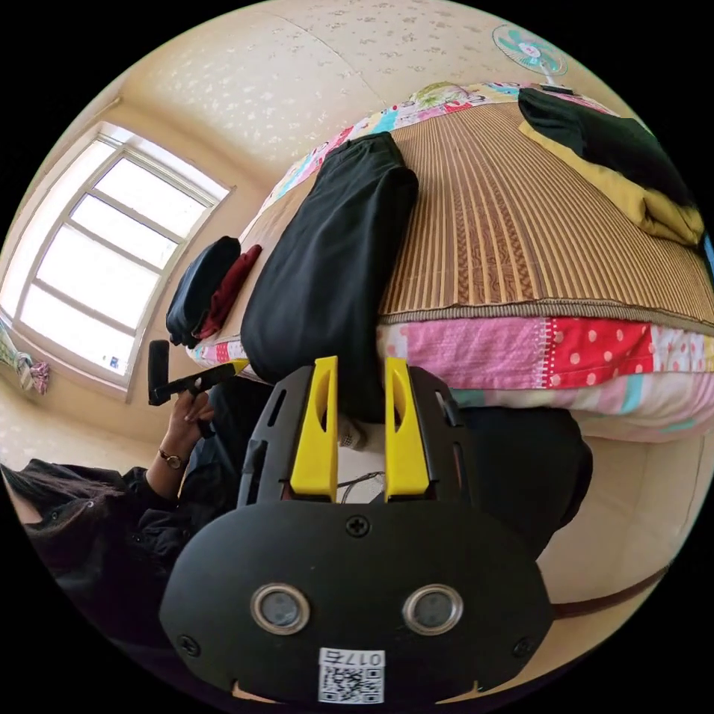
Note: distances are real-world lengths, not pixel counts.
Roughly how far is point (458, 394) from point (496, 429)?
47 mm

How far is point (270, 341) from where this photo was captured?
0.29 m

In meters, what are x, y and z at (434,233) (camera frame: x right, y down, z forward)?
(0.088, -0.140, 0.206)

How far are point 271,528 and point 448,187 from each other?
0.37 m

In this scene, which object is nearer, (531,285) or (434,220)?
(531,285)

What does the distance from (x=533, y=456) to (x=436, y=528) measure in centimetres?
15.0

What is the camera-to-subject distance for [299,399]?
0.286ft

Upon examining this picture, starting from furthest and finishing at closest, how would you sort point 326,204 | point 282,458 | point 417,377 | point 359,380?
point 326,204 → point 359,380 → point 417,377 → point 282,458

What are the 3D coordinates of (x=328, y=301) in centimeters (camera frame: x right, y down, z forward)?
(-3.2, -6.3, 23.4)

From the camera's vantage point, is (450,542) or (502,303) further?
(502,303)

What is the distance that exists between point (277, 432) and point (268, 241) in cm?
73.4

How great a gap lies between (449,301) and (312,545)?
181 mm

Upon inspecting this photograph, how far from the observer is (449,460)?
64mm

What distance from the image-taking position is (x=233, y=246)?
0.61m

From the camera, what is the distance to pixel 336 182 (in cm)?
38.5

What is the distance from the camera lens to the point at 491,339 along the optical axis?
142 mm

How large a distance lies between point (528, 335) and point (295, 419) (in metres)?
0.16

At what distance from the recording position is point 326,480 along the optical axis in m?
0.06

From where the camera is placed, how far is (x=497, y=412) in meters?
0.16

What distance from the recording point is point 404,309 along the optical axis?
0.19m

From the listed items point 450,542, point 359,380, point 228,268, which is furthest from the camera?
point 228,268

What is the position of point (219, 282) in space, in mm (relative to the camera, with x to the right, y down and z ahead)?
(-436, -240, 561)
